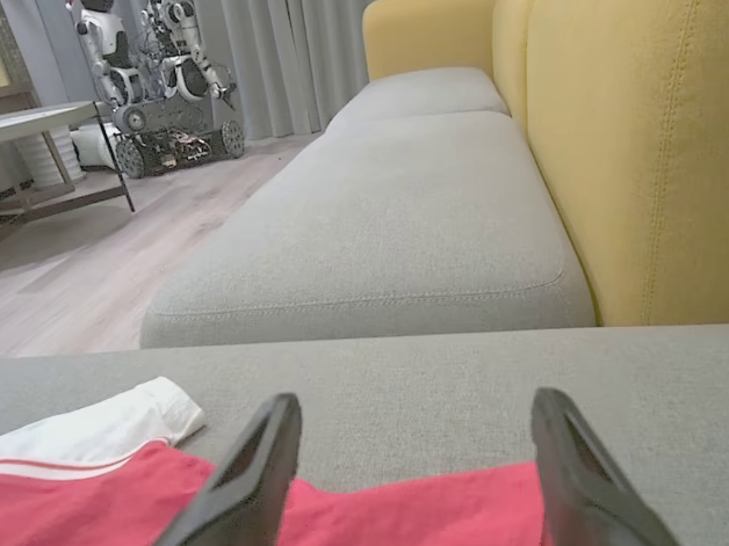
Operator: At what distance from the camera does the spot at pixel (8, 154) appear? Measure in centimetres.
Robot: approx. 339.3 cm
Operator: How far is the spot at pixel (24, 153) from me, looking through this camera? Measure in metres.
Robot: approx. 3.297 m
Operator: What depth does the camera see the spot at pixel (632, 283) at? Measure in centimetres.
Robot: approx. 58.5 cm
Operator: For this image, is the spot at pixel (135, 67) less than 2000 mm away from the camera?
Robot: no
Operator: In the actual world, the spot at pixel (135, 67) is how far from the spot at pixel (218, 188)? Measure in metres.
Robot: approx. 1.324 m
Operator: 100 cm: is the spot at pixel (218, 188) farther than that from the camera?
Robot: yes
